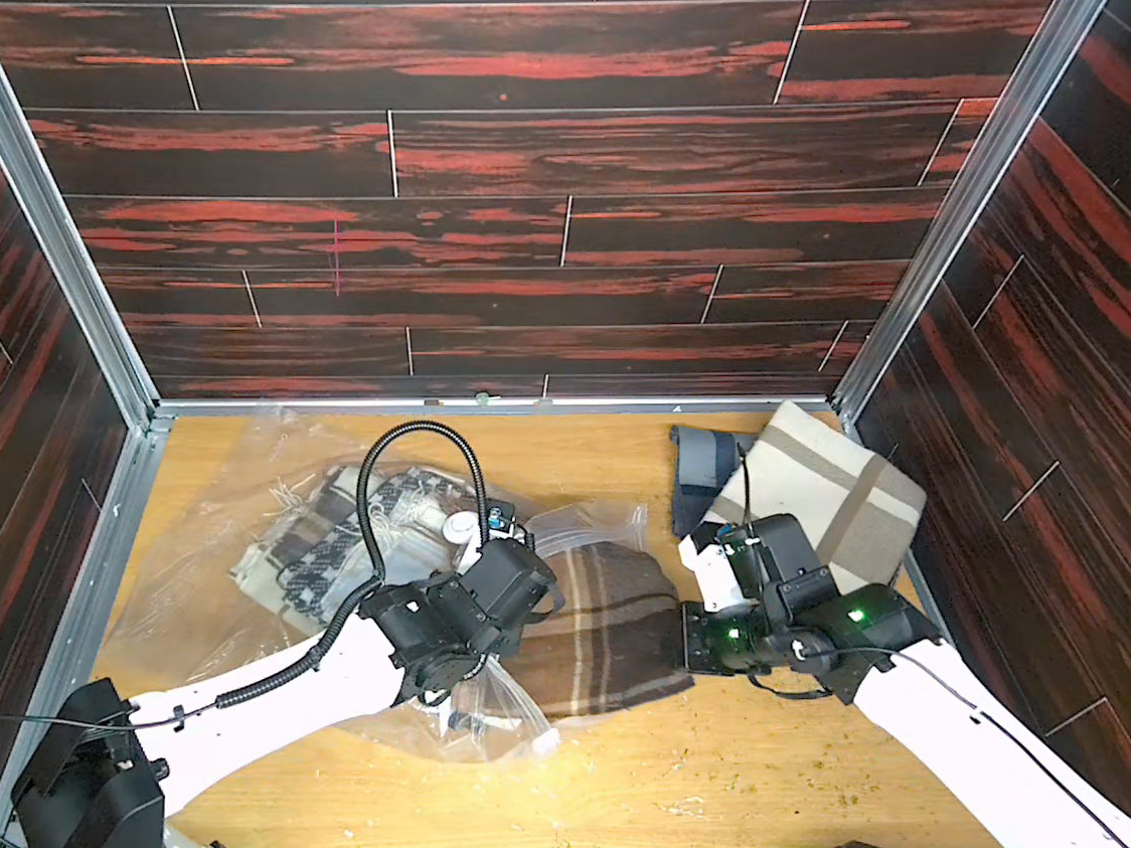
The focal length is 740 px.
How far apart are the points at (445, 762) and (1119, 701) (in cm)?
70.1
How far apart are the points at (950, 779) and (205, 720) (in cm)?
48.5
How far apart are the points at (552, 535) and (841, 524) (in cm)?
44.2
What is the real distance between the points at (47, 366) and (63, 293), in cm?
11.5
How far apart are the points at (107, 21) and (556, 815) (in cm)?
100.0
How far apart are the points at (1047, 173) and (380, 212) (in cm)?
78.0
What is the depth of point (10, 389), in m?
0.910
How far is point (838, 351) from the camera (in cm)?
118.5
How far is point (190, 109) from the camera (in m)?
0.864
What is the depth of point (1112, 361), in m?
0.754
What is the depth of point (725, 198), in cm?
95.8
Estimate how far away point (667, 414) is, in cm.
123.2
